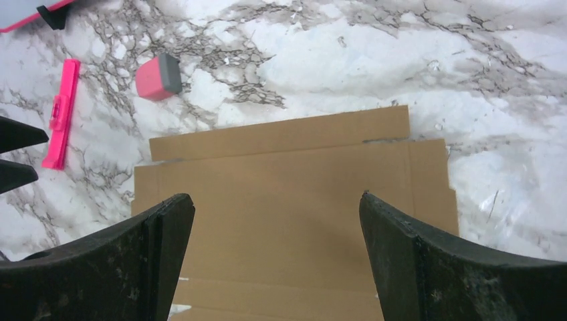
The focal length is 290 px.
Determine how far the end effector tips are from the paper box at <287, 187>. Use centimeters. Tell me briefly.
The paper box at <287, 187> is 14 centimetres away.
